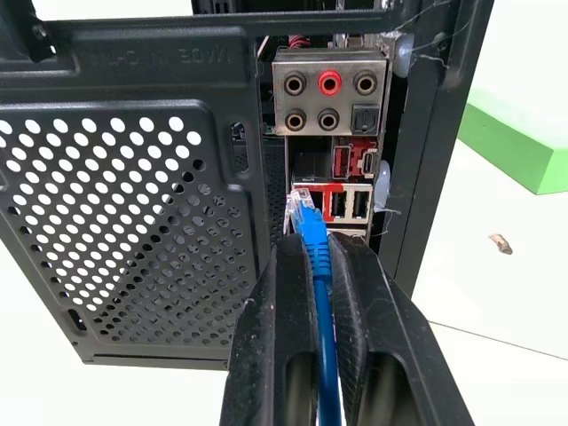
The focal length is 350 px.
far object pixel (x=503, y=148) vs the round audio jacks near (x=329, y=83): Pixel (x=503, y=148)
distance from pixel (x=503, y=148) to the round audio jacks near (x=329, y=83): 34 cm
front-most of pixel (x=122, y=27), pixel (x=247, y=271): Pixel (x=122, y=27)
